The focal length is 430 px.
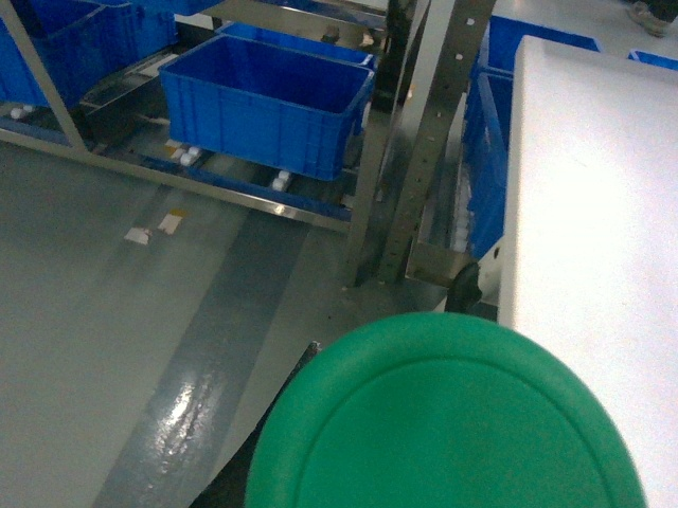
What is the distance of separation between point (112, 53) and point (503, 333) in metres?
1.46

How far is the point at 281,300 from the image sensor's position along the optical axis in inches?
43.42

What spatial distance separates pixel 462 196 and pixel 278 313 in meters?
0.53

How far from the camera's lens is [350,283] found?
3.665ft

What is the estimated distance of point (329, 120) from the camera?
890 mm

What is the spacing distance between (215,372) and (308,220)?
40.5 centimetres

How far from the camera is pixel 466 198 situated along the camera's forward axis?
926 mm

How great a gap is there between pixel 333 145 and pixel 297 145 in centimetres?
8.4

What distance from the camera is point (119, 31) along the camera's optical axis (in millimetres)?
1200

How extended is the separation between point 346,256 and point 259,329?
0.28m

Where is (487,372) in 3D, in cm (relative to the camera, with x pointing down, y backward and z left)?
(2.1, -8.6, -2.8)

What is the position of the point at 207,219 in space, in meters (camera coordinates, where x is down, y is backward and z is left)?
(-0.135, -1.240, 0.413)

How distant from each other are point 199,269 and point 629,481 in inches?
45.16

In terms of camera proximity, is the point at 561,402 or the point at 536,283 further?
the point at 536,283

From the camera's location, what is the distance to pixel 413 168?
2.682 feet

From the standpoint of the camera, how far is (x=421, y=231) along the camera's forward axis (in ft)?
2.65

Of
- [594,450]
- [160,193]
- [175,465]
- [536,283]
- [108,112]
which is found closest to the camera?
[594,450]

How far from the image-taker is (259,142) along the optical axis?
38.05 inches

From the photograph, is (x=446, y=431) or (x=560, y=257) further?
(x=560, y=257)

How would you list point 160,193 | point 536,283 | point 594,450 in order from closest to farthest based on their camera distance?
1. point 594,450
2. point 536,283
3. point 160,193

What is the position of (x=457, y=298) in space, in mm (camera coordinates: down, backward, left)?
(51, -651, -165)

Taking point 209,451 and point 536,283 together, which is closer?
point 536,283

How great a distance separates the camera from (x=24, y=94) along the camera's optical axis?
1019 millimetres
